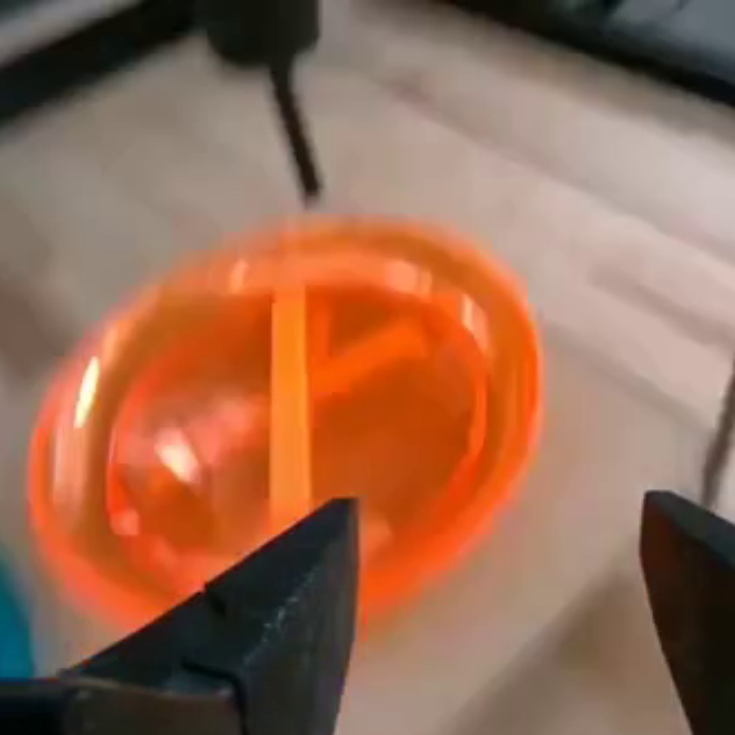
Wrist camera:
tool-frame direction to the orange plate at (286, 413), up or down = down
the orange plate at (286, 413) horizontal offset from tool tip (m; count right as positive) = -0.057
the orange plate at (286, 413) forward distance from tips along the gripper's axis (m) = 0.117
